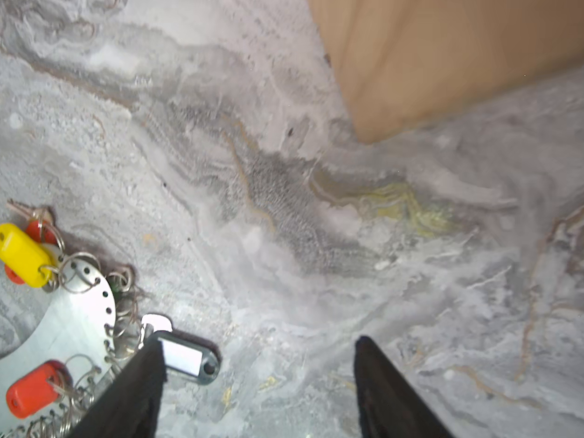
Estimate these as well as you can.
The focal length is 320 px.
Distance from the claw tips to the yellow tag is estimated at 0.176 m.
